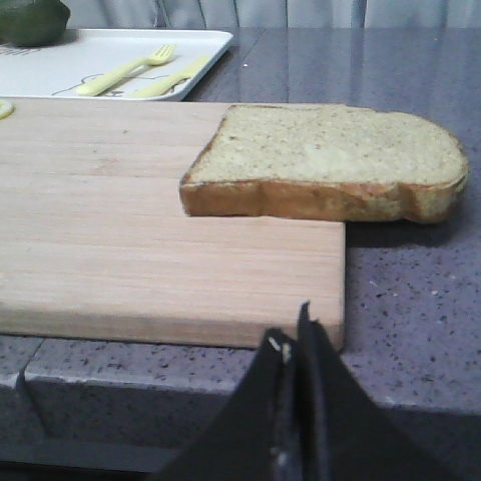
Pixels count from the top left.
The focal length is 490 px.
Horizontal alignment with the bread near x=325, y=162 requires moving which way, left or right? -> right
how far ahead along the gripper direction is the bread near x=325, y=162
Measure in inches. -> 6.1
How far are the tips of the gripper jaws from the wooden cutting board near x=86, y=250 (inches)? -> 5.7
